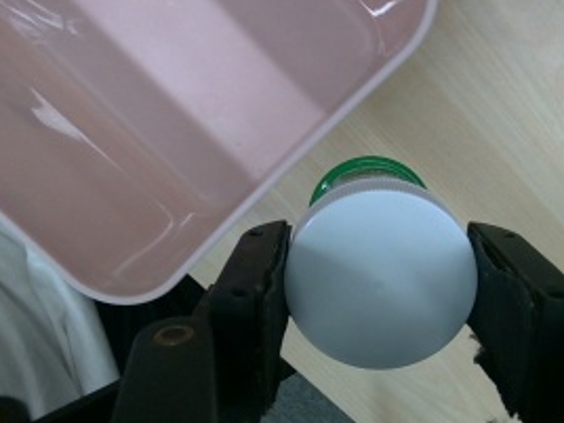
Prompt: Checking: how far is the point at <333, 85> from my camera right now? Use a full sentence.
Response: From the viewpoint of this photo, the point at <333, 85> is 26.0 centimeters away.

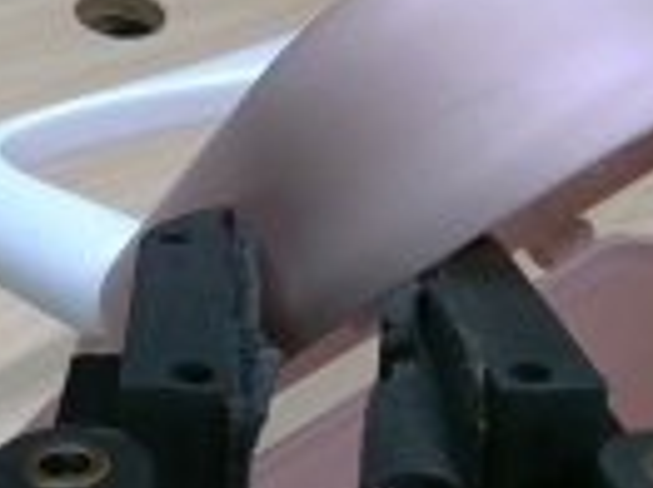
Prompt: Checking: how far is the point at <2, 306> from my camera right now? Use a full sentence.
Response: From the viewpoint of this photo, the point at <2, 306> is 41.4 centimeters away.

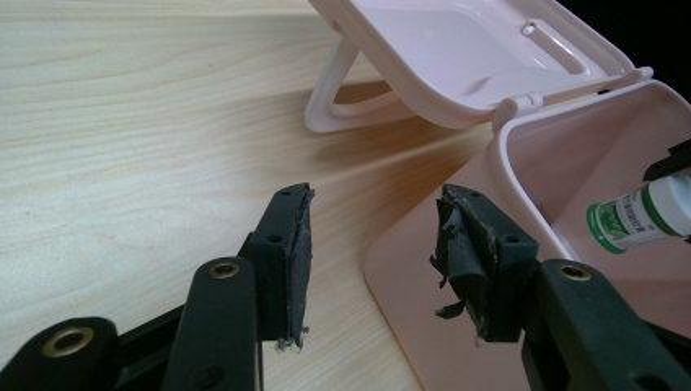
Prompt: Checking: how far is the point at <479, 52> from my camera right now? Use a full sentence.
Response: From the viewpoint of this photo, the point at <479, 52> is 24.2 centimeters away.

